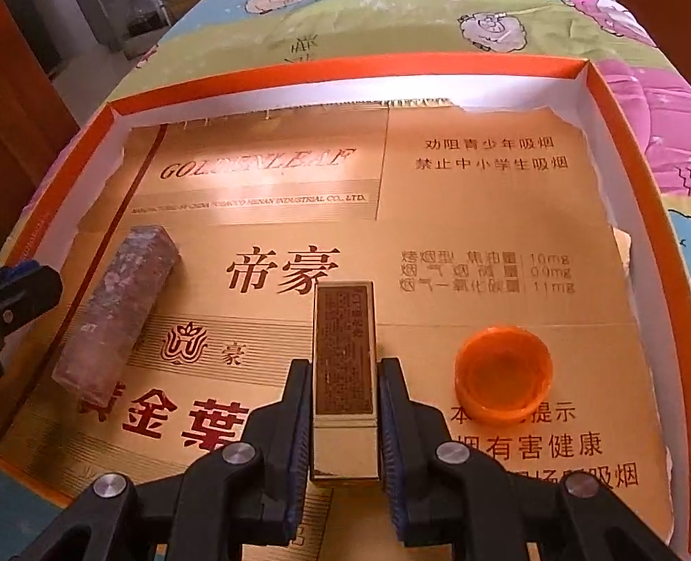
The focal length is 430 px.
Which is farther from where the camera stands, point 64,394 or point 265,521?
point 64,394

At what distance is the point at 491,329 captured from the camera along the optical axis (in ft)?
0.42

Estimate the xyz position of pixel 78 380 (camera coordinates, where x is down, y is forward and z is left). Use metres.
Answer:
(0.039, 0.134, 0.101)

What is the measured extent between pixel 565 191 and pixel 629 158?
0.112 ft

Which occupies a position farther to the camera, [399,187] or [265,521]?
[399,187]

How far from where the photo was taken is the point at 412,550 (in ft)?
0.33

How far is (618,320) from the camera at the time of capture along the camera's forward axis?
0.13m

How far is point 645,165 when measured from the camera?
0.425 ft

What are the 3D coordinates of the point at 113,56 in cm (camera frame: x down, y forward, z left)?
(-124.3, 186.5, 131.0)

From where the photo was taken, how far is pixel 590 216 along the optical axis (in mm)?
156

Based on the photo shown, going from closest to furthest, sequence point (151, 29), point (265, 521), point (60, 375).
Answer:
point (265, 521) < point (60, 375) < point (151, 29)

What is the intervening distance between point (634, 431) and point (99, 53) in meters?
2.84

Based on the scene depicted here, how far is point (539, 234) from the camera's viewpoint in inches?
6.17

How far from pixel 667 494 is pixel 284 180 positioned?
206 mm

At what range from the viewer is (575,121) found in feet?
0.60

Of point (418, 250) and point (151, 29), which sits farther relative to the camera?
point (151, 29)

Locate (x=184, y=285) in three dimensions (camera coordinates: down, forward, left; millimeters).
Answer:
(3, 177, 71)

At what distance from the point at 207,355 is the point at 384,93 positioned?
0.16m

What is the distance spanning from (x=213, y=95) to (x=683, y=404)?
0.27m

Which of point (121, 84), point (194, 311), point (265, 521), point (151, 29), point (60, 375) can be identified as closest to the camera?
point (265, 521)

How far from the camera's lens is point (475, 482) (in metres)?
0.07

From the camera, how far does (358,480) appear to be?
0.10m

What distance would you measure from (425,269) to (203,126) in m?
0.17
